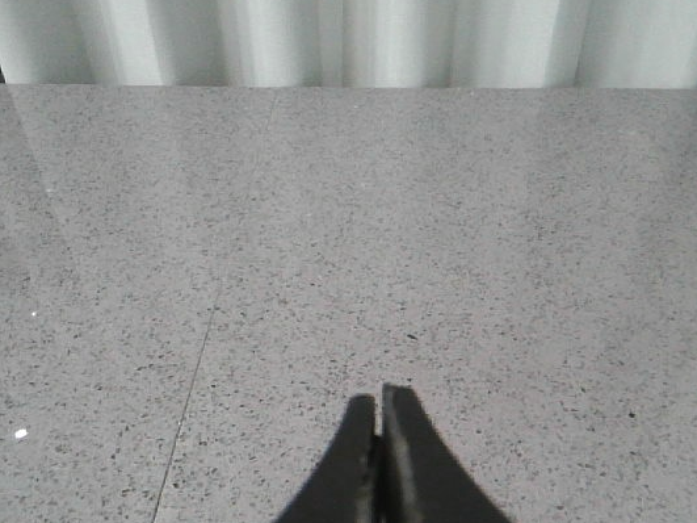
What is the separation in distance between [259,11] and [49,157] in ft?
0.773

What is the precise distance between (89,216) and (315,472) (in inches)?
17.74

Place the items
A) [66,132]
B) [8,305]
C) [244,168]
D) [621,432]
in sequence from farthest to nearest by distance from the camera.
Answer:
[66,132], [244,168], [8,305], [621,432]

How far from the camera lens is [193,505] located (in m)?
0.306

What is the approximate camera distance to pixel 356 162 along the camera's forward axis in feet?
1.808

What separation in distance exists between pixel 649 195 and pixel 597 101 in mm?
172

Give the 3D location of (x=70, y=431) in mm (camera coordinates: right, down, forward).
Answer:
(-142, 87, 339)

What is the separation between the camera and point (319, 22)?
646mm

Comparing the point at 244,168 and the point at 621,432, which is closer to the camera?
the point at 621,432

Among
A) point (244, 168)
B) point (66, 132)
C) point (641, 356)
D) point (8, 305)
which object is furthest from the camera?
point (66, 132)

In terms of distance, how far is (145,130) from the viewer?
1.960 ft

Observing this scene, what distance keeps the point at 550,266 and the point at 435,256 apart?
7.9 cm

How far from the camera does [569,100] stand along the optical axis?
2.117ft

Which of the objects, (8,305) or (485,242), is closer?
(8,305)

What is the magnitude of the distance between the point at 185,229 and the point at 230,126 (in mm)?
161

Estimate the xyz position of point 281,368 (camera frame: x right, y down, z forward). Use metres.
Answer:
(-0.038, 0.061, 0.371)

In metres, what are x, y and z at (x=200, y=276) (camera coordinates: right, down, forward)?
(-0.099, 0.010, 0.435)

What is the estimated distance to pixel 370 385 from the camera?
1.179 feet

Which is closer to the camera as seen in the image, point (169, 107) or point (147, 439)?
point (147, 439)

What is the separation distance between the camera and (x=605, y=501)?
30.3 cm

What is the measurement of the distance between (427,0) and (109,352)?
441 millimetres

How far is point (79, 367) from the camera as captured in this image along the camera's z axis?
14.73 inches

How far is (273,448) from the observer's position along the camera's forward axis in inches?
12.96
